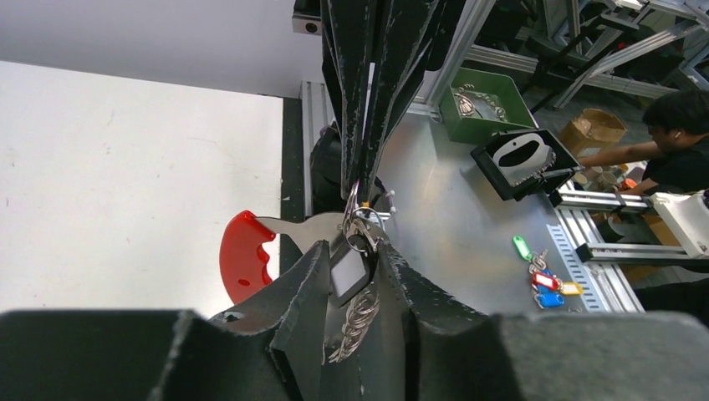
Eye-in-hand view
Measured from the camera, the farther of the green bin @ (481, 104) and the spot at pixel (445, 157) is the green bin @ (481, 104).
As far as I can tell, the black tag @ (349, 274) is 15 centimetres from the camera.
Relative to the camera, the spot at pixel (629, 78) sits at a depth of 286 centimetres.
In terms of distance to the camera, between the spot at pixel (620, 45) and the spot at pixel (172, 220) the larger belongs to the spot at pixel (620, 45).
The spot at pixel (45, 165) appears at a camera distance of 50 centimetres.
The range from the camera to the spot at pixel (221, 233) is 51 centimetres.
